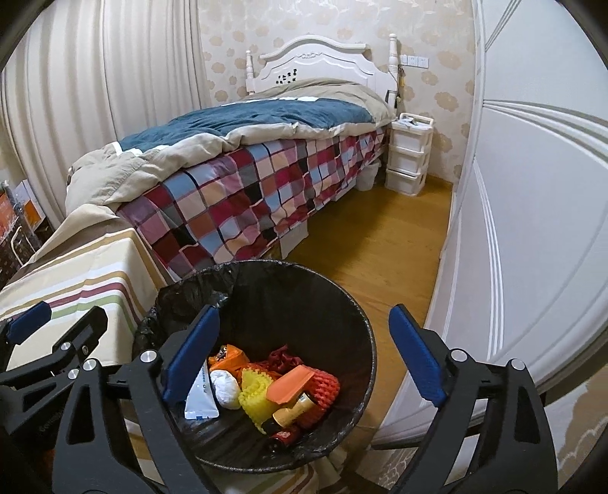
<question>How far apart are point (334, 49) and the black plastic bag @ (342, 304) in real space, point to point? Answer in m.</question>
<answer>2.076</answer>
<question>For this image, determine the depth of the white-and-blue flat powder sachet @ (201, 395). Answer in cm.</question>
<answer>21.4</answer>
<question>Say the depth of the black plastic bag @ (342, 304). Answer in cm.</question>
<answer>27.6</answer>
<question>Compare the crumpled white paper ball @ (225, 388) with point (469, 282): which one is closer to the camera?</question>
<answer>crumpled white paper ball @ (225, 388)</answer>
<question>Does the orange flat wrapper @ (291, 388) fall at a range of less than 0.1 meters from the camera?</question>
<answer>no</answer>
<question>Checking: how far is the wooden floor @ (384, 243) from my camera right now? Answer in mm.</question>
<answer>1200</answer>
